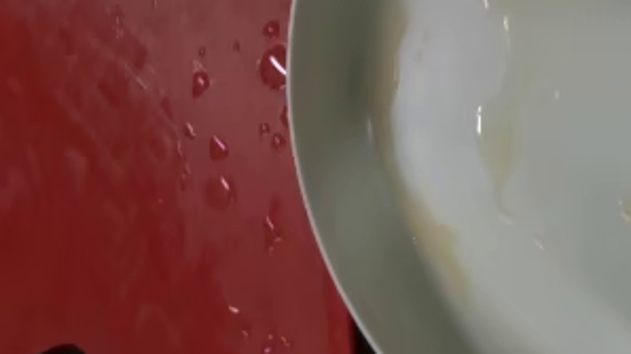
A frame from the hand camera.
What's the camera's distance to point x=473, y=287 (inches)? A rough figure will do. 7 inches
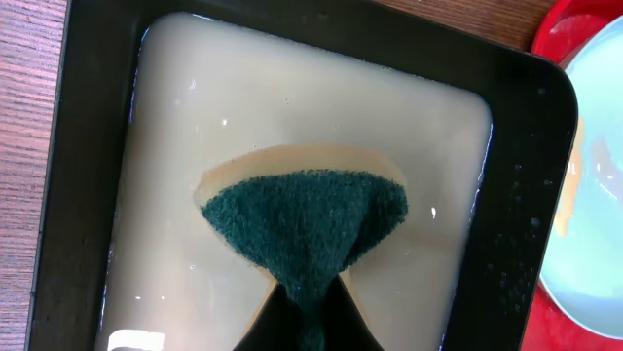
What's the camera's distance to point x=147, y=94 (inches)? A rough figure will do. 5 inches
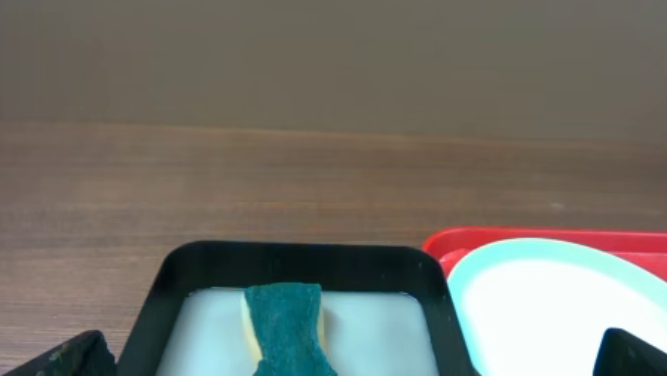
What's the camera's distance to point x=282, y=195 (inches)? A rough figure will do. 19 inches
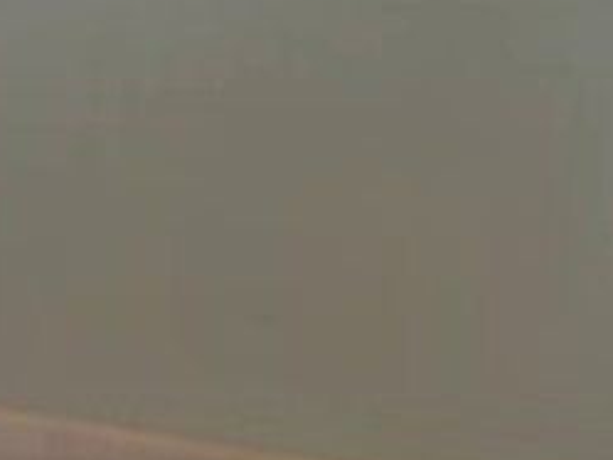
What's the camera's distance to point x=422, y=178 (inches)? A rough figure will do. 25 inches
